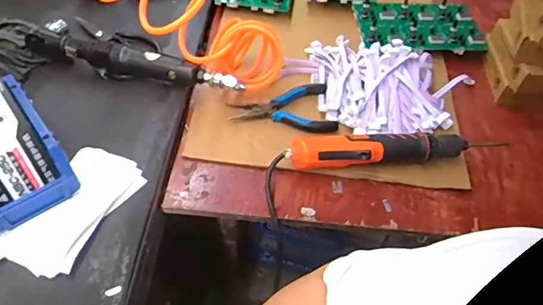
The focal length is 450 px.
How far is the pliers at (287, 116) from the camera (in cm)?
64.5
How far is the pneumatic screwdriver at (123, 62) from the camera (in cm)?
62.7
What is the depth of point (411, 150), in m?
0.571
